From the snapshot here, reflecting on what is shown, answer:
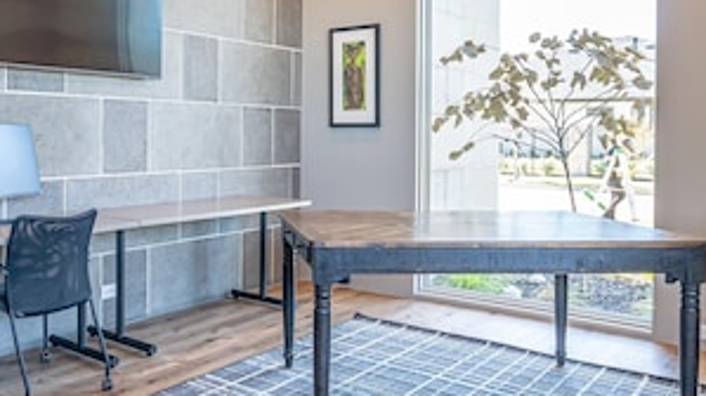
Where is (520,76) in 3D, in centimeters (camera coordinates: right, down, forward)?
(97, -75, 445)

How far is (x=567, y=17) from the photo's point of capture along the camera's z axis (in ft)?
14.6

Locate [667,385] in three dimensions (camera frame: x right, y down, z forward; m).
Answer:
(1.35, 0.82, 3.53)

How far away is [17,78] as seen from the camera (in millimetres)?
3319

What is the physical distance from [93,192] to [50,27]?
3.14ft

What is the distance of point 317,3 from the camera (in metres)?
5.31

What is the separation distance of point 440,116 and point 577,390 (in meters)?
2.17

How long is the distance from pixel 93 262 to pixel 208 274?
93 centimetres

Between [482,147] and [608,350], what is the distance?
1482mm

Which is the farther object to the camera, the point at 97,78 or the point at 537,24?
the point at 537,24

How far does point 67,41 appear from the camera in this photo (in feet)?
11.3

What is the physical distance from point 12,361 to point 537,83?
11.0 feet

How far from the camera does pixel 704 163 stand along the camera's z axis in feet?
13.3

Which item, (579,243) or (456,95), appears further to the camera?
(456,95)

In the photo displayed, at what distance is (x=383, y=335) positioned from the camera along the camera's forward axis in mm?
4078

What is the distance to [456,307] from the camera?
485 centimetres

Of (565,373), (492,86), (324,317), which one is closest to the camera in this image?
(324,317)

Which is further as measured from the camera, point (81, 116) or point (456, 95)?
point (456, 95)

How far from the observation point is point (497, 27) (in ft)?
15.7

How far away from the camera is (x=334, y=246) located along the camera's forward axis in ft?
8.25

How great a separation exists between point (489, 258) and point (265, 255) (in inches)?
98.8

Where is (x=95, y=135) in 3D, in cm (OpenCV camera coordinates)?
(-145, -35, 378)

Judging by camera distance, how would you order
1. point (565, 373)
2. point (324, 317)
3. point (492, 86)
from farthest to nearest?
point (492, 86)
point (565, 373)
point (324, 317)
